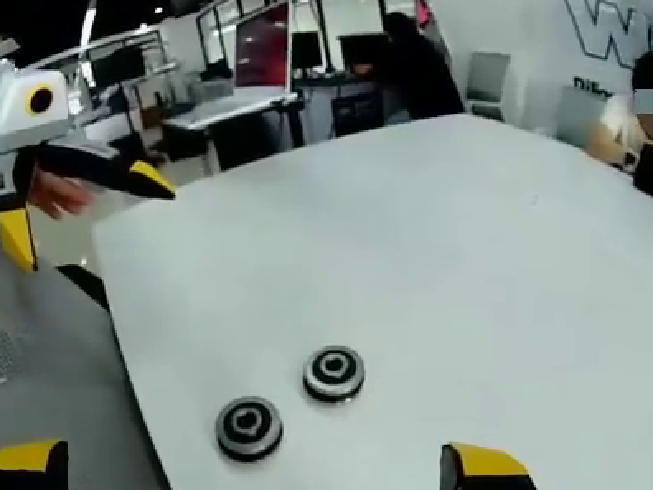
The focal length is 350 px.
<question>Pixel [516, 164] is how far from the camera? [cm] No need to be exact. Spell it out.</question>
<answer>sixty-six centimetres</answer>
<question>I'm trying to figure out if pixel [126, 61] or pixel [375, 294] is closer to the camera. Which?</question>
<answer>pixel [375, 294]</answer>
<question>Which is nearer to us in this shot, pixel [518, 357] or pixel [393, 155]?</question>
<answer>pixel [518, 357]</answer>
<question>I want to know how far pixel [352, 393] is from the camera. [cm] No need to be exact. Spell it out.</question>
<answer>twenty-two centimetres</answer>
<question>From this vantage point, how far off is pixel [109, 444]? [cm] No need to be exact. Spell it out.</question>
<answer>nineteen centimetres</answer>
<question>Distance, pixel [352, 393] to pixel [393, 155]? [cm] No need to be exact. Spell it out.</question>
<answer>fifty-five centimetres</answer>
